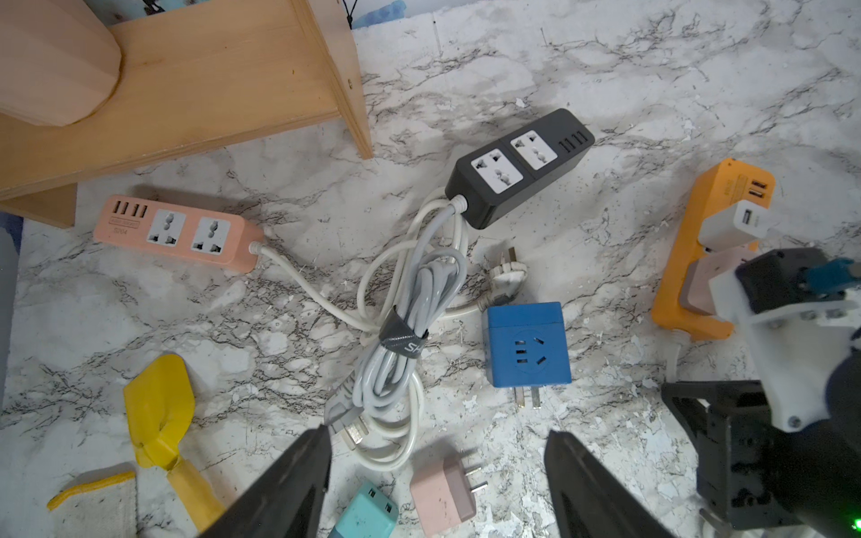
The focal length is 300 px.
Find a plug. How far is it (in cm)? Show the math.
Position in the image: (737, 224)
Edges: (725, 209), (744, 244)
Size in pixels = √((744 - 725)² + (244 - 209)²) = 40 px
Physical size ≈ 3.0 cm
Distance = focal length · physical size / size in pixels = 300 · 3.0 / 40 = 22.5 cm
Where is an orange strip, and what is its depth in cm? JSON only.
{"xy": [718, 186], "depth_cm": 27.9}
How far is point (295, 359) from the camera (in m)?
0.30
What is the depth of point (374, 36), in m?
0.38
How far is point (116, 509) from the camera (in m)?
0.28
